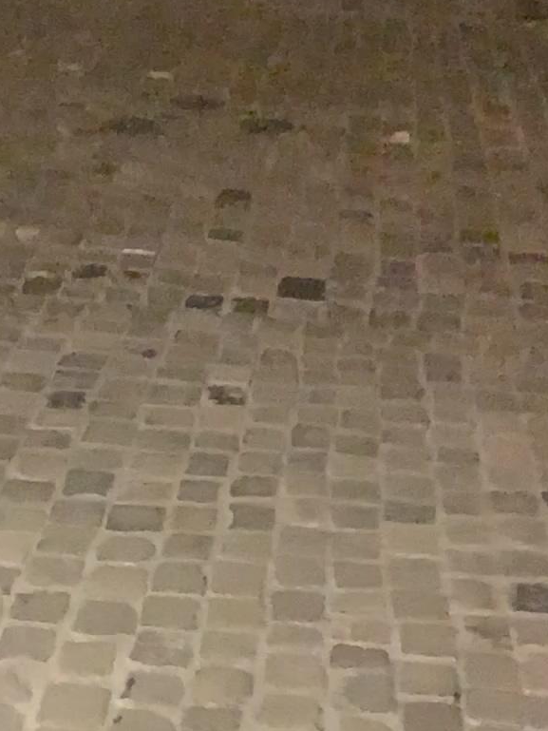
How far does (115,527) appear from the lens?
2585mm

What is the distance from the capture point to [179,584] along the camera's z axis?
7.98 ft

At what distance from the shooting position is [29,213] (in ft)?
13.1

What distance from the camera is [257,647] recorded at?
2.28 m

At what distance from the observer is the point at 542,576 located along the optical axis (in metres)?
2.51

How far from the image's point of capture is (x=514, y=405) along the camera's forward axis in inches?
123

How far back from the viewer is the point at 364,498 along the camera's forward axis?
2728 mm

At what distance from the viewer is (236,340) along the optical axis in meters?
3.34
